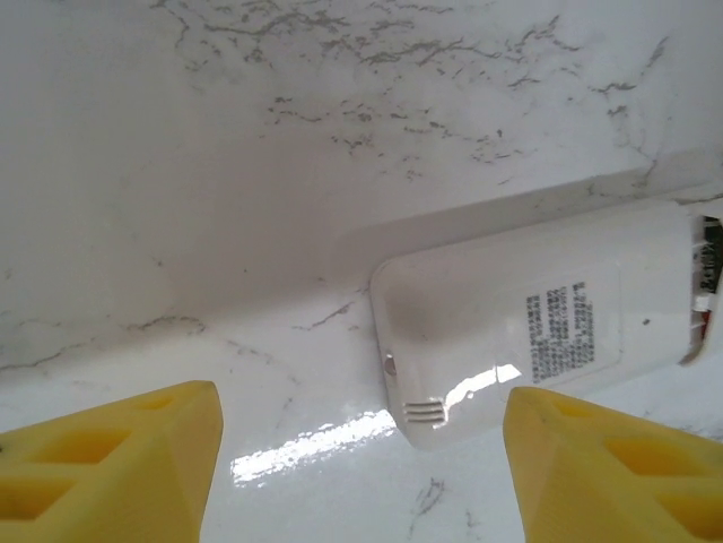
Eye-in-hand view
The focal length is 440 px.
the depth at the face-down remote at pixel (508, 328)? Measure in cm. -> 11.6
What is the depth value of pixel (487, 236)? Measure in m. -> 0.126
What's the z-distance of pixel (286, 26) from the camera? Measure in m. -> 0.104
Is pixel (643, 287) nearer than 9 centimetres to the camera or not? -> no
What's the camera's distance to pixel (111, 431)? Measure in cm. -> 7.1
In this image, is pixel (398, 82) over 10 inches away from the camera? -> no
